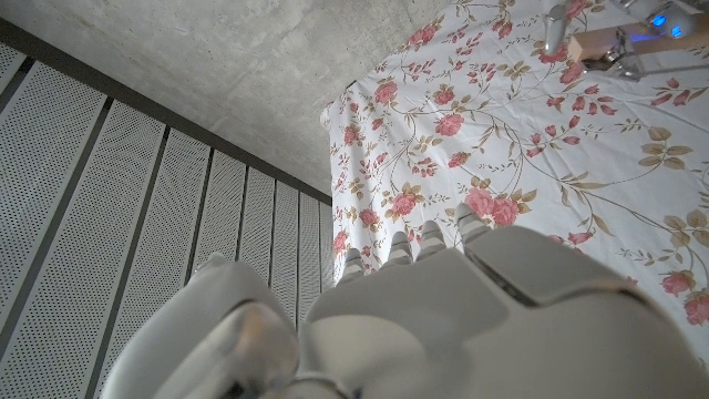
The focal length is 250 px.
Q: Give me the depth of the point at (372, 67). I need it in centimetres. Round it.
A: 103
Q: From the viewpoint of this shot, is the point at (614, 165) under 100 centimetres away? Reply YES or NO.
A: YES.
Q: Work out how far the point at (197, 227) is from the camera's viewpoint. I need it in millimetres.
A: 1105
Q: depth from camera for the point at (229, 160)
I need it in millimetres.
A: 1321
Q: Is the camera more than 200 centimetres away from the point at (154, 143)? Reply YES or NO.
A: NO.
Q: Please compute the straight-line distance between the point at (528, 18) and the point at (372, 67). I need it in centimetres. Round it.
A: 57
